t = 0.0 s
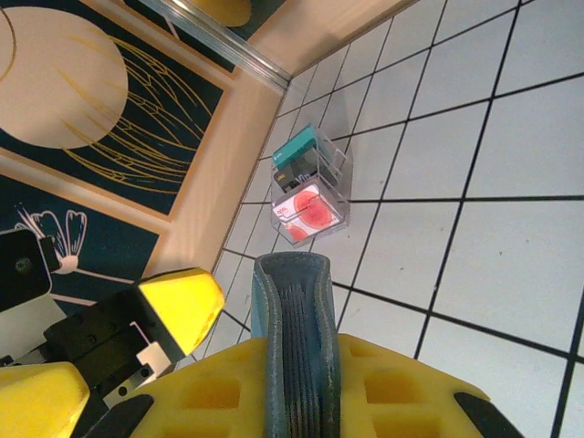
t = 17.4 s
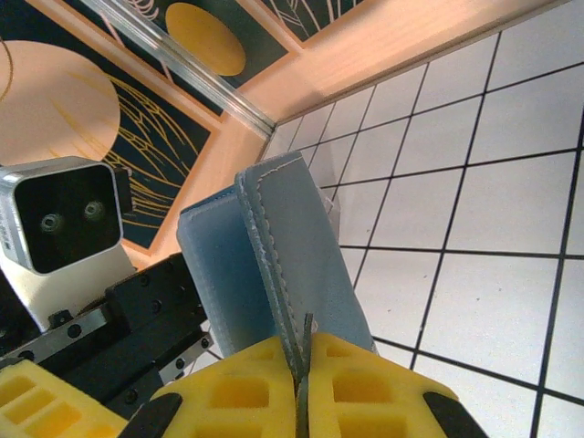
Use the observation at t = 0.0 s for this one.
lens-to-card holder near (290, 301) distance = 94 millimeters
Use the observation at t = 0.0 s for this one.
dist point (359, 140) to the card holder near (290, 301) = 413 millimeters
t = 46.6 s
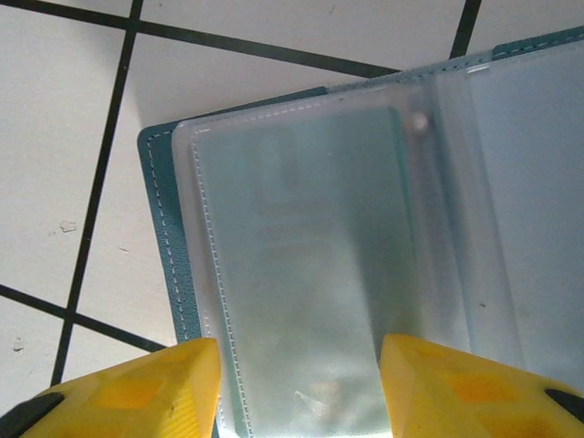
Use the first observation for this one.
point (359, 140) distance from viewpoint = 475 millimeters
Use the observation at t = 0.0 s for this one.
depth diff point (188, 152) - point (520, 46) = 457 millimeters
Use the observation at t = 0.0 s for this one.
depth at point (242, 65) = 814 millimeters
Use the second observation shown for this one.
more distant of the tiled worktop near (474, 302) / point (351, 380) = the tiled worktop near (474, 302)
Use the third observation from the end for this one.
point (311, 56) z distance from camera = 754 millimeters
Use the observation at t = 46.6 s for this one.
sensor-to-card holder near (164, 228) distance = 113 millimeters
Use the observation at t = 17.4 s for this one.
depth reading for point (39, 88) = 659 millimeters
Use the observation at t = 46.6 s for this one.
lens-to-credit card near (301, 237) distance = 105 millimeters
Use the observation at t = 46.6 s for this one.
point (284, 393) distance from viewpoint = 110 millimeters
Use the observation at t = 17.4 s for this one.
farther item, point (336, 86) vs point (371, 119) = point (336, 86)
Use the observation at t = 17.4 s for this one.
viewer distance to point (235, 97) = 854 millimeters
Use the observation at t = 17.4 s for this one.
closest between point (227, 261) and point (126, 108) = point (227, 261)
